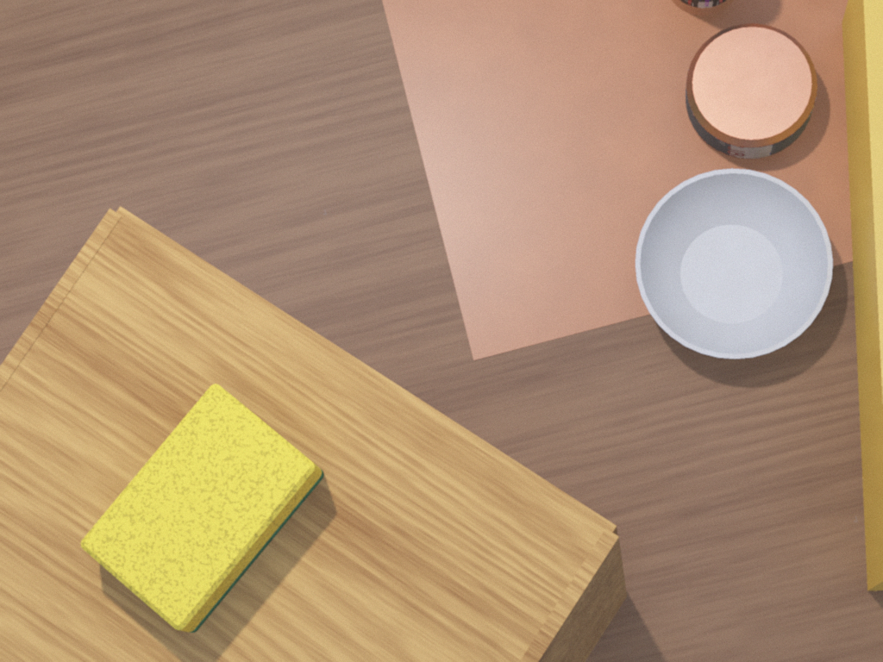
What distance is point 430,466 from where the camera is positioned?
34.33 inches

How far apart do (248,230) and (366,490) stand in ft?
1.58

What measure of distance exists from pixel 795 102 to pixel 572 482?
0.941 feet

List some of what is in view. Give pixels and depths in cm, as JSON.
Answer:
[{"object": "can", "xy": [750, 90], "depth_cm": 126.9}]

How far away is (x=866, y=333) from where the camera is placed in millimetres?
1210

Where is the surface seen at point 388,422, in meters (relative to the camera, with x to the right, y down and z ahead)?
(-0.024, 0.041, 0.878)

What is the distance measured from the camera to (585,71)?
132.0cm

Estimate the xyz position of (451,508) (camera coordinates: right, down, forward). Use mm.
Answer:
(4, 79, 867)

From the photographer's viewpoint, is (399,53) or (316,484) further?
(399,53)

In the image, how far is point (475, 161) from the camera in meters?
1.31

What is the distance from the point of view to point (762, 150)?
1274 millimetres

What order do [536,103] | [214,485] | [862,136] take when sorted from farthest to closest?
[536,103]
[862,136]
[214,485]

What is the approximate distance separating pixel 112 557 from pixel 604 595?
287 mm

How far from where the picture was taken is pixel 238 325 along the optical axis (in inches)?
35.20

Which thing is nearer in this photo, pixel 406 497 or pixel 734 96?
pixel 406 497

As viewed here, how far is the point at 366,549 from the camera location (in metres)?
0.87

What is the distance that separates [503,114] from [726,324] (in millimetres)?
209

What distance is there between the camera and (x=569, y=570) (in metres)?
0.86
